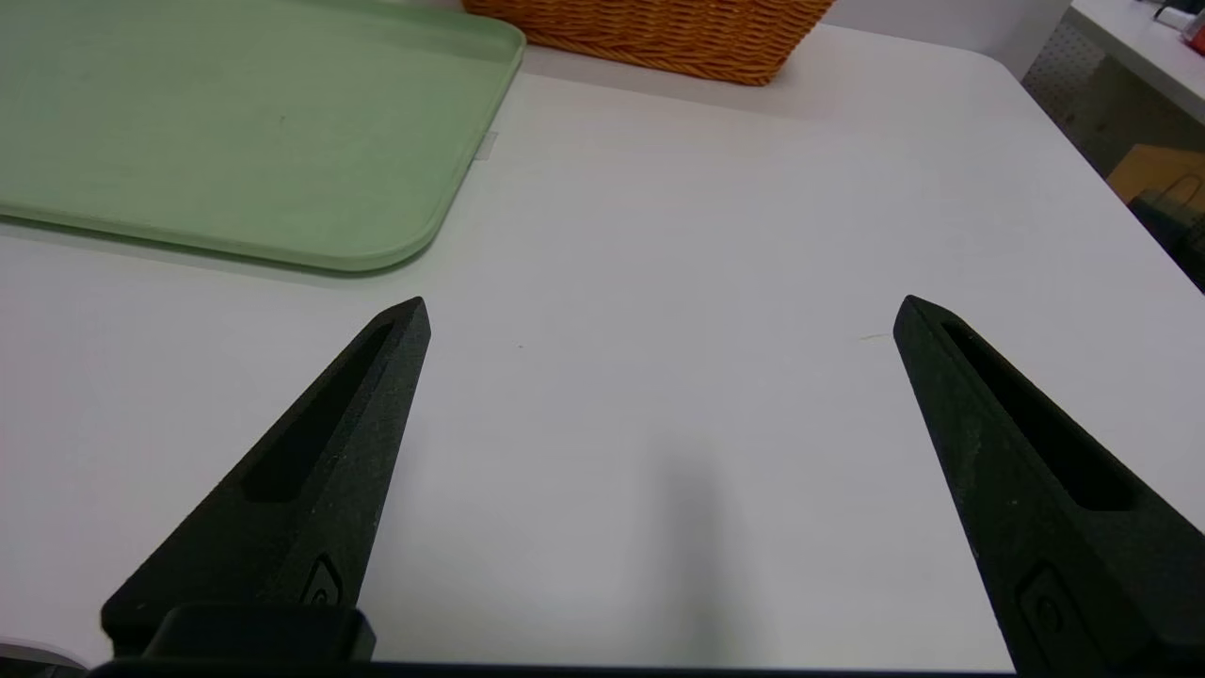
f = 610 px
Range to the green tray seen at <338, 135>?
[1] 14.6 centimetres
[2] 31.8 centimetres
[2]
